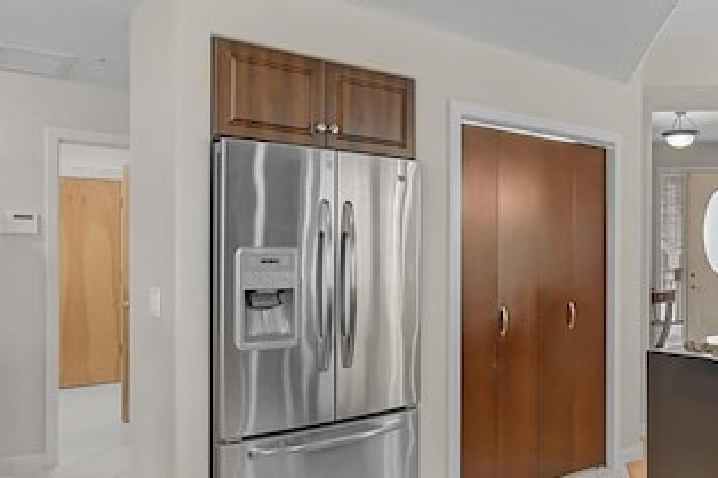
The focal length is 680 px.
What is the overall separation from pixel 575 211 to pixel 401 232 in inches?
51.5

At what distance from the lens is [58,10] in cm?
333

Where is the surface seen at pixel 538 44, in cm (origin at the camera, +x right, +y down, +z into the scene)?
(91, -98, 333)

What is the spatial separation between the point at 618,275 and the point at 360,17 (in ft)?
7.03

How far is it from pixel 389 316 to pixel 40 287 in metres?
2.55

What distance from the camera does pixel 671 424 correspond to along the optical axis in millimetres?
1782

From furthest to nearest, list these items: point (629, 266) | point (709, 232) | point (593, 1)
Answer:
point (709, 232) > point (629, 266) > point (593, 1)

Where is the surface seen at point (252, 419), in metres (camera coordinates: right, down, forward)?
(-0.38, 0.68, 2.67)

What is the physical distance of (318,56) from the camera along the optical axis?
9.49 ft

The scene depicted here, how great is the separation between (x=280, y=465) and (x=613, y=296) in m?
2.24

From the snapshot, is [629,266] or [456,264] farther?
[629,266]

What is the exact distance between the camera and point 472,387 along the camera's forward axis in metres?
3.40

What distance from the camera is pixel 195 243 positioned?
2619mm

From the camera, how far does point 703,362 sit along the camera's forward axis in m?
1.69

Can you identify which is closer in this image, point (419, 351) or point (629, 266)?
point (419, 351)

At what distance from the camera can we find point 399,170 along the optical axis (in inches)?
119

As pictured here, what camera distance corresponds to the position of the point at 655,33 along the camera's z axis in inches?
123

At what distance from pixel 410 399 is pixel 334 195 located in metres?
0.98

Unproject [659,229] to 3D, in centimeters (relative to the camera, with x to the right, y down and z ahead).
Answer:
(358, -11, 756)

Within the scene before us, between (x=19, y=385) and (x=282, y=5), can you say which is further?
(x=19, y=385)

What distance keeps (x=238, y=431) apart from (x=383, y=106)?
1464 millimetres

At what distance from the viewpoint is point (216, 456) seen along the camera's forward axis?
2.64 metres

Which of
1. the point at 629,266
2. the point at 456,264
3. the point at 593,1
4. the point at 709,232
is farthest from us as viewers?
the point at 709,232
